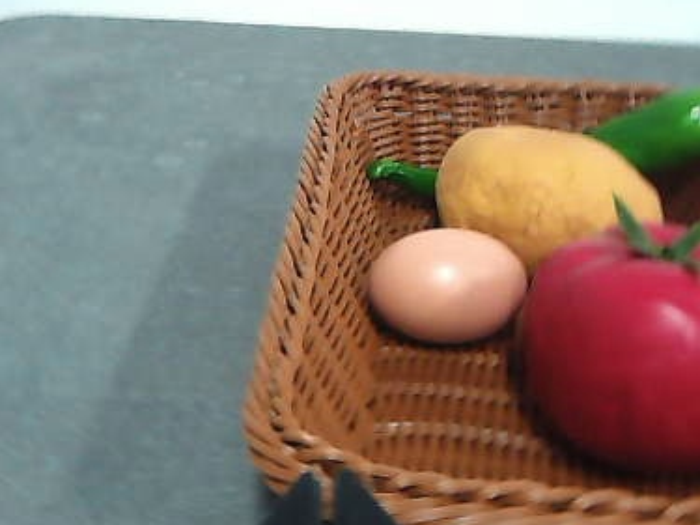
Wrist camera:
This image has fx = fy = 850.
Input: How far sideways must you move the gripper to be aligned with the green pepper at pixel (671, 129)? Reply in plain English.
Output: Probably 0.149 metres right.
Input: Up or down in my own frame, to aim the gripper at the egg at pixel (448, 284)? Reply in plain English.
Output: To aim directly at the egg at pixel (448, 284), the end effector must shift, in its own frame, down.
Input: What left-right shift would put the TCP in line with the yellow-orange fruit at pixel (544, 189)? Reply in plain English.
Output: 0.083 metres right, more or less.
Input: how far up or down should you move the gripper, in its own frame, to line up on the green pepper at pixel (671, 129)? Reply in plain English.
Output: Estimate: 0.007 metres up.
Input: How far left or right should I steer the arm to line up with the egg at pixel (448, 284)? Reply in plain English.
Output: 0.043 metres right, more or less.
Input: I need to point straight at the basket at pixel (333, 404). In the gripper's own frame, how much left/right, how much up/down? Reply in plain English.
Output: The in-plane displacement from the gripper axis to the basket at pixel (333, 404) amounts to 0.001 metres right and 0.055 metres down.
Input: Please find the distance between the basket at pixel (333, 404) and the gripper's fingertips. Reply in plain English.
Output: roughly 0.142 metres
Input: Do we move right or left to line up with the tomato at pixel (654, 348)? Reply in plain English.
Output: Right, judging by the image.
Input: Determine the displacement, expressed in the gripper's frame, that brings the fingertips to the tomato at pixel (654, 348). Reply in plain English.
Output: It's 0.090 metres right, 0.026 metres down and 0.111 metres forward.
